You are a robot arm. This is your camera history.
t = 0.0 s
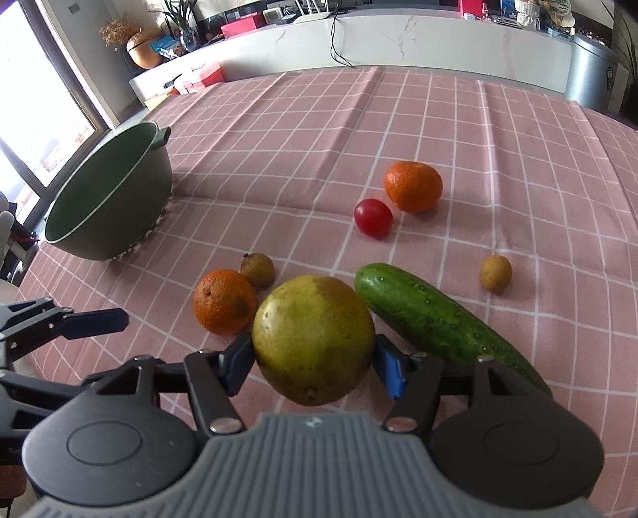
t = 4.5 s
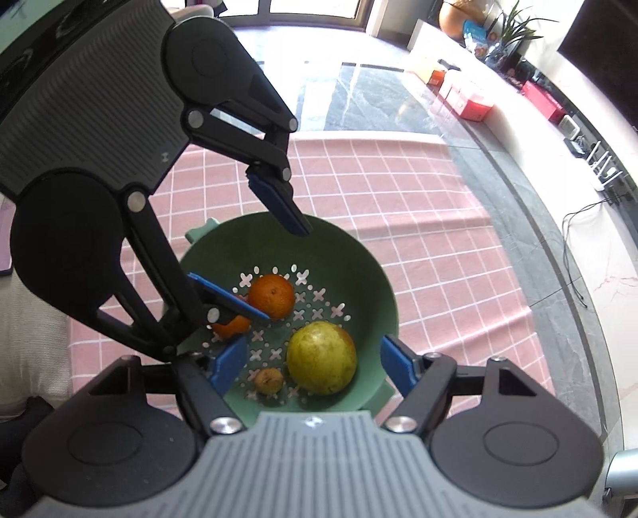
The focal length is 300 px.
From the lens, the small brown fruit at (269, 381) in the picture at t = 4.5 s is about 264 millimeters away.
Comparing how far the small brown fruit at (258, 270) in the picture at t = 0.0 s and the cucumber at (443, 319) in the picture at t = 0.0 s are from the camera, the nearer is the cucumber.
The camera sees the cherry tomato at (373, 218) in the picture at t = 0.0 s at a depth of 221 millimeters.
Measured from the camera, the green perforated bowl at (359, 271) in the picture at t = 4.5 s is 292 millimeters away.
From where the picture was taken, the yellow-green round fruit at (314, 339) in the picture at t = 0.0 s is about 109 millimeters away.
